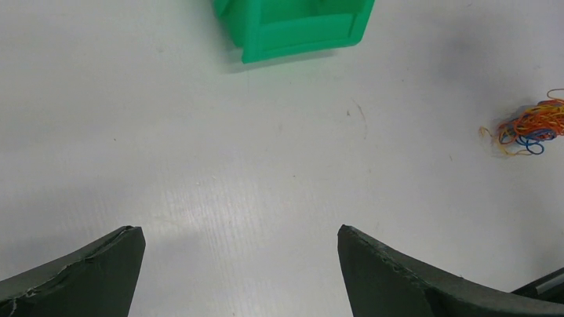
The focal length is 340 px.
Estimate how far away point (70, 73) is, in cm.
25.5
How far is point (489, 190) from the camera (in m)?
0.39
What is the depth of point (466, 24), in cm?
40.5
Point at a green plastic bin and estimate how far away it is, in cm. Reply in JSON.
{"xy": [278, 27], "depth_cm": 26.4}
